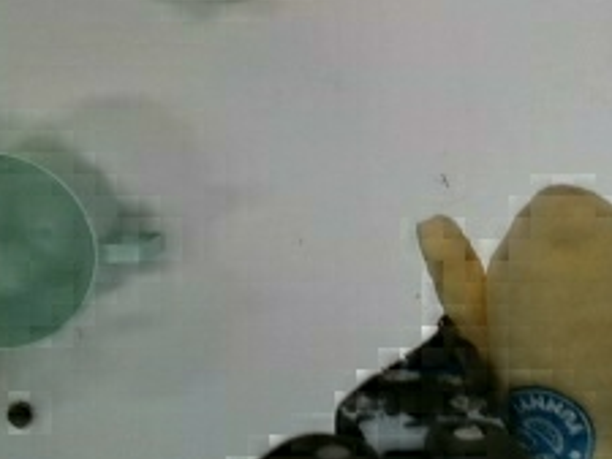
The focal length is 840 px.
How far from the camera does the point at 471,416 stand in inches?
4.62

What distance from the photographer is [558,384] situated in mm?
147

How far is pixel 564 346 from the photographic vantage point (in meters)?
0.15

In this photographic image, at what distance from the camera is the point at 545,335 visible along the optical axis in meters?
0.15

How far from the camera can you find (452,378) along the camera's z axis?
0.14 meters

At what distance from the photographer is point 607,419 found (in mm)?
146
